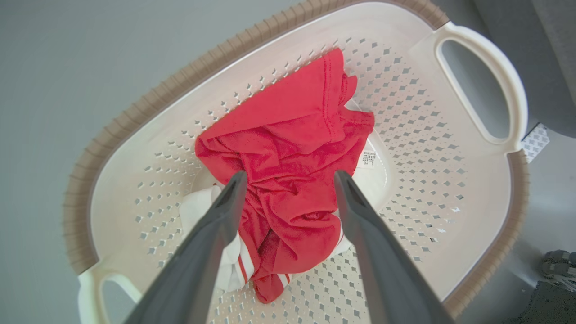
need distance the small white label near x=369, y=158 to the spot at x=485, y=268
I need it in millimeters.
Around 145 mm.
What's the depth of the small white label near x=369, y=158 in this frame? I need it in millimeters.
Roughly 267 mm.
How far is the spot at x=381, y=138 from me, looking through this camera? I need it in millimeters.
Maybe 256 mm.
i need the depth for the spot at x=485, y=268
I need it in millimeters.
Somewhere near 172 mm.
